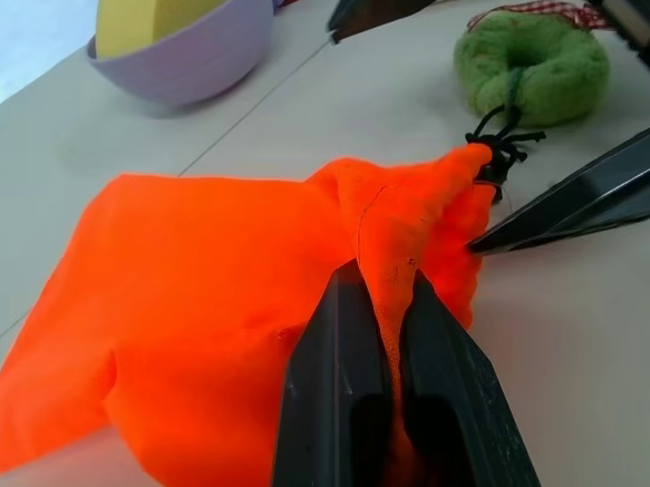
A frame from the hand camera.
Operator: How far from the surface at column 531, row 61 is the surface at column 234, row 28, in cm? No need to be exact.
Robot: 18 centimetres
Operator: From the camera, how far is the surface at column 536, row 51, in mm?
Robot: 194 millimetres
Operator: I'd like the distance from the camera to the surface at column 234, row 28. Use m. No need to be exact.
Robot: 0.27 metres
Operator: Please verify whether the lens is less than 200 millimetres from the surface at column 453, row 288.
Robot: Yes
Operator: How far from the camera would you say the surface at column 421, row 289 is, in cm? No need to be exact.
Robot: 7 centimetres
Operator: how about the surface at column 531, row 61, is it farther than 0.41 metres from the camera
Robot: No
